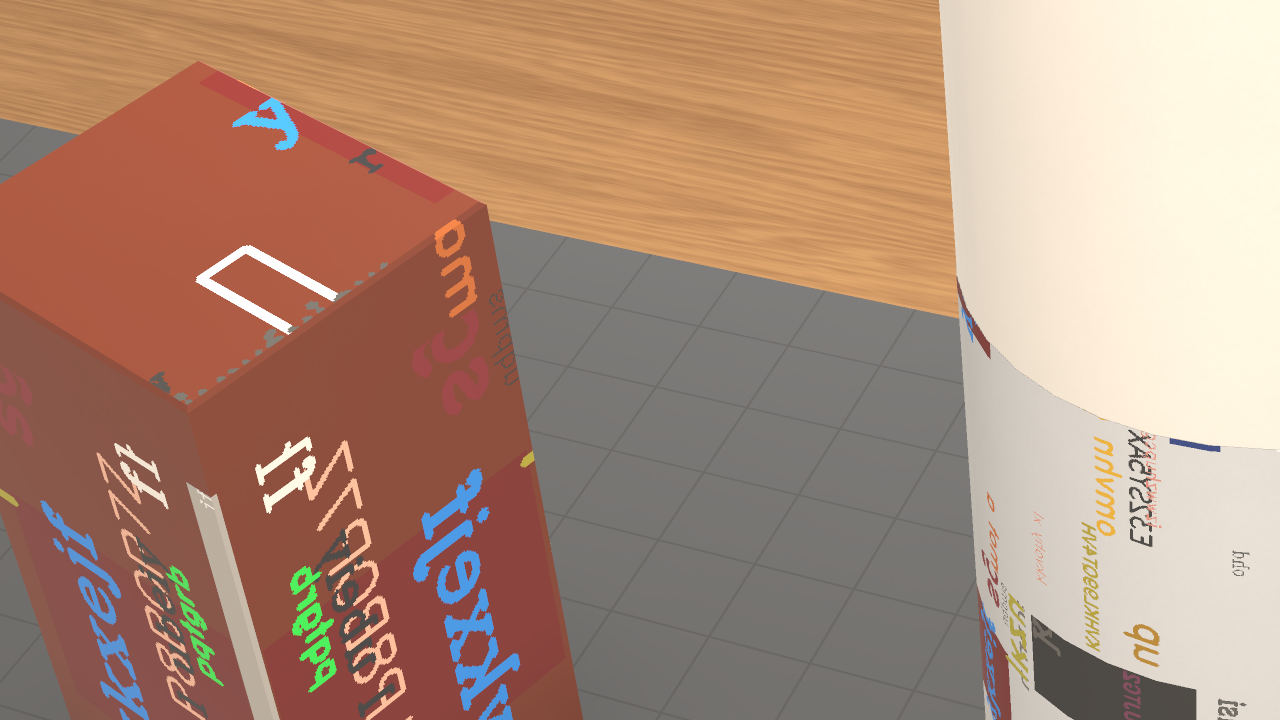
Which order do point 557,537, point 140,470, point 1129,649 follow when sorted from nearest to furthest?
1. point 1129,649
2. point 140,470
3. point 557,537

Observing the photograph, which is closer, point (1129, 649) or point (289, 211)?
point (1129, 649)

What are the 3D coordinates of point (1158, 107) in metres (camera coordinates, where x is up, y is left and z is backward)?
(0.031, -0.063, -0.367)

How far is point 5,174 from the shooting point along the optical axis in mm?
755

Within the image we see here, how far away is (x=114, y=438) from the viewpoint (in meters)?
0.49

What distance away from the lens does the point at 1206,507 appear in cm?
40.5

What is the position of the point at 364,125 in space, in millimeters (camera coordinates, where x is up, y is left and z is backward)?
(146, 172, -1896)

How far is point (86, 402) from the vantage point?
0.49 m

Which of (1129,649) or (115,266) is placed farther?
(115,266)

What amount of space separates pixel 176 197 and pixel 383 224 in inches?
1.51

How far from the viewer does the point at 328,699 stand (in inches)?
20.36

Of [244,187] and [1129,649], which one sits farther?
[244,187]

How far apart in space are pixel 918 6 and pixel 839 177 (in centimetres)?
18.4

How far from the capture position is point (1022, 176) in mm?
390

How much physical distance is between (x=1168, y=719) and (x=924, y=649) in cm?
15.9

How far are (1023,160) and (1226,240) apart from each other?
0.03 m

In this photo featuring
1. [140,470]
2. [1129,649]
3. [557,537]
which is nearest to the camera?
[1129,649]

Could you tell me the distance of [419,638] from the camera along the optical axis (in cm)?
52.9

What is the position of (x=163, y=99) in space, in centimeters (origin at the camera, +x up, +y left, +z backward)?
(4.6, 8.3, -53.2)

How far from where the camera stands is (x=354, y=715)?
0.52m

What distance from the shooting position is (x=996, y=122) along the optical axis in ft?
1.28

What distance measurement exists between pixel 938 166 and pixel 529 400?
115.3 centimetres

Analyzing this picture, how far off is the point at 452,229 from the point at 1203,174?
159 millimetres
